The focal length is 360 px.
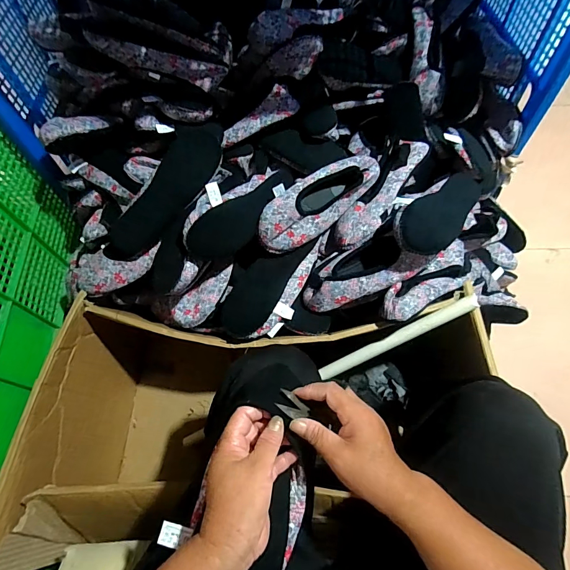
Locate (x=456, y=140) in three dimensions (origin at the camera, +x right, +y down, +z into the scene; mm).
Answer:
(353, -298, 749)

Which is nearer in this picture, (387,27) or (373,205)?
(373,205)

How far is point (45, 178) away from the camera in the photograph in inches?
31.19

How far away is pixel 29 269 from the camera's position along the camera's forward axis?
74.2cm

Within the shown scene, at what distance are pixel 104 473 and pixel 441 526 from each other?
0.684 metres

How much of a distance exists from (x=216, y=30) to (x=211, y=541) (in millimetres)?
938

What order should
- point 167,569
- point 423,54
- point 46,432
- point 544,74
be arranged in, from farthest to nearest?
point 423,54, point 544,74, point 46,432, point 167,569

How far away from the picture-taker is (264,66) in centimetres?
78.0

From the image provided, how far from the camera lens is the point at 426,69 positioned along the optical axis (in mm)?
796

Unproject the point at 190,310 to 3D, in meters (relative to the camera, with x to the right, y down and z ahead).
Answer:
(-0.172, 0.046, 0.662)

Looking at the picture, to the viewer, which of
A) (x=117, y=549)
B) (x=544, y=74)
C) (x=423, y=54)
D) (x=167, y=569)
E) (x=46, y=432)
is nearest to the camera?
(x=167, y=569)

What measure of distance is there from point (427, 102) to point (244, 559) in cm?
88.1

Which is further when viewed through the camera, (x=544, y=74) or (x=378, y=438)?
(x=544, y=74)

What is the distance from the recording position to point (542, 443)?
0.385 meters

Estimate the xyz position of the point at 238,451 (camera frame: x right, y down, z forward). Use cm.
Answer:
(-4.4, 15.8, 34.3)

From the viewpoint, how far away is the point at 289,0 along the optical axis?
73.7 cm

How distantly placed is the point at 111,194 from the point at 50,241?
0.237 m

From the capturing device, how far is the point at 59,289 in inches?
32.57

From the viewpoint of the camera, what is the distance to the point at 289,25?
0.743 meters

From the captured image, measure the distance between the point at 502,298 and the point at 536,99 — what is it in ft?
1.320

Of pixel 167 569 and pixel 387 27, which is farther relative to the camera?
pixel 387 27

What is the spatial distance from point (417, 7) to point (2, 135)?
36.16 inches

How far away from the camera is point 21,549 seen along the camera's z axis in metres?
0.556
